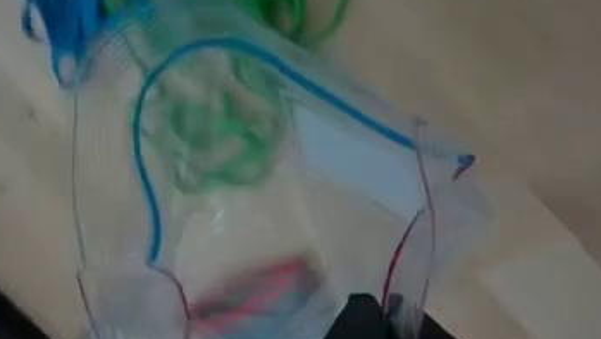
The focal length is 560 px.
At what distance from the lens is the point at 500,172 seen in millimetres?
211

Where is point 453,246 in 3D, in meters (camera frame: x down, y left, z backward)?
(0.033, -0.066, -0.233)

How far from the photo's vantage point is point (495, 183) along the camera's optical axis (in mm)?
214

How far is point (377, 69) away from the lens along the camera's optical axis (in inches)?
8.54

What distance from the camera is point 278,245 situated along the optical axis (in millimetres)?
275

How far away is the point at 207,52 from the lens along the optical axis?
0.247 metres

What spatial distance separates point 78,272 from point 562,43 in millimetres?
305

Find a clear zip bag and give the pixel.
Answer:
(248, 217)

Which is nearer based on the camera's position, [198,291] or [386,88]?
[386,88]

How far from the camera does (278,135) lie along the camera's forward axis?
0.249m

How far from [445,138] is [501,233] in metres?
0.046

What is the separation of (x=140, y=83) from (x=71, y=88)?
0.044 metres

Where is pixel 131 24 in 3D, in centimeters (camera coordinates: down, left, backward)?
(-6.2, 7.2, -25.3)

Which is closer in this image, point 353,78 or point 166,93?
point 353,78

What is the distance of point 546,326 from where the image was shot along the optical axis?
0.228m

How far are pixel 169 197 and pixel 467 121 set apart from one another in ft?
0.522

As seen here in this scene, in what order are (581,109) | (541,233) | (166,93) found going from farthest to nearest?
1. (166,93)
2. (541,233)
3. (581,109)

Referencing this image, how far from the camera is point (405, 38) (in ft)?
0.682
